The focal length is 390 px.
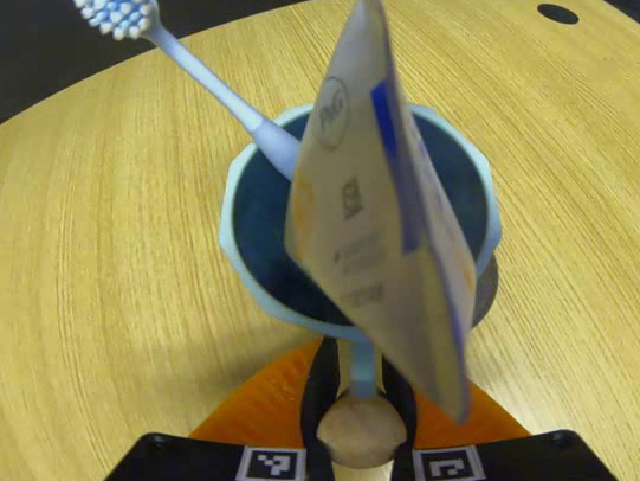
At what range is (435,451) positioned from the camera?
0.073 metres

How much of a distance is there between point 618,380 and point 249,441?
0.792 ft

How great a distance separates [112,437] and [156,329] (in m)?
0.112

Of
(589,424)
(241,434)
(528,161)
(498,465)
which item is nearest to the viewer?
(498,465)

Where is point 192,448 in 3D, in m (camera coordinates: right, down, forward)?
(-0.031, 0.057, 0.074)

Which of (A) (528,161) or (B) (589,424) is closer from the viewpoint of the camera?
(B) (589,424)

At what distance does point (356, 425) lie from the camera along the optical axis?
0.096 metres

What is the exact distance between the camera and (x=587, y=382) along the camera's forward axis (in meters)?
0.185

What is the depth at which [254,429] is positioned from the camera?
0.088 m

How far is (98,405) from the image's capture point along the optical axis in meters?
0.231

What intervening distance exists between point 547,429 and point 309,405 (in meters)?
0.180

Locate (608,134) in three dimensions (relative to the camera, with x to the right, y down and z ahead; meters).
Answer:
(0.254, -0.098, 0.250)

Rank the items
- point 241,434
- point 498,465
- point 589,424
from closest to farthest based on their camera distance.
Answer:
1. point 498,465
2. point 241,434
3. point 589,424

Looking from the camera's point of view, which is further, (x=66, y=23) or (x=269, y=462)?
(x=66, y=23)

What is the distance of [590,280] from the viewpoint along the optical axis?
208 mm

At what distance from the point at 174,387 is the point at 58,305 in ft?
0.462

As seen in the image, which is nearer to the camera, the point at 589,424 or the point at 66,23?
the point at 589,424

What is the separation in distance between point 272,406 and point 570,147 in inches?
11.69

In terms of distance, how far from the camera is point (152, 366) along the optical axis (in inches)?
9.50

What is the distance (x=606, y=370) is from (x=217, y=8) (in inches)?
20.24

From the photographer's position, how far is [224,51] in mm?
347

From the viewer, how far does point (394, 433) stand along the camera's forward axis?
9.0 centimetres

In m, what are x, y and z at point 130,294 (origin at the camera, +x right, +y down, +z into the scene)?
(-0.148, 0.051, 0.268)
